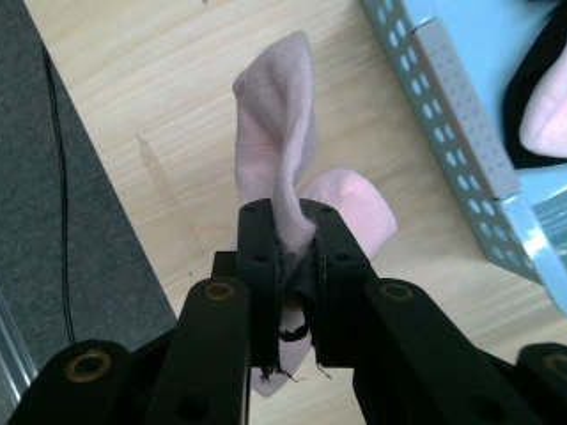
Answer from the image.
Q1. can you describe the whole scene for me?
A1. a black two-fingered gripper is pinching a soft pink and greyish piece of fabric over a pale wooden surface. on the right there's a light blue basket with holes in its side and some pink and black fabric inside. on the left, past the edge of the wood, there's a dark grey surface with a black cable running along it.

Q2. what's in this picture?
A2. a black gripper is holding a pink and greyish sock-like piece of fabric above a light wooden surface, next to a blue basket.

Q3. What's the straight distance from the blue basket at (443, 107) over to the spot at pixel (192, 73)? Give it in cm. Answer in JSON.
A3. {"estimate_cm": 15.4}

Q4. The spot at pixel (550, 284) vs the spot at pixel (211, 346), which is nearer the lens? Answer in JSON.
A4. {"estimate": "spot at pixel (211, 346)"}

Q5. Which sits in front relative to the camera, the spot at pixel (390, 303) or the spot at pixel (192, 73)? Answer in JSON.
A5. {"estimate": "spot at pixel (390, 303)"}

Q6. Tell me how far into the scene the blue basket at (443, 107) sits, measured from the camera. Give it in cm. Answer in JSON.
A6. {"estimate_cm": 17.1}

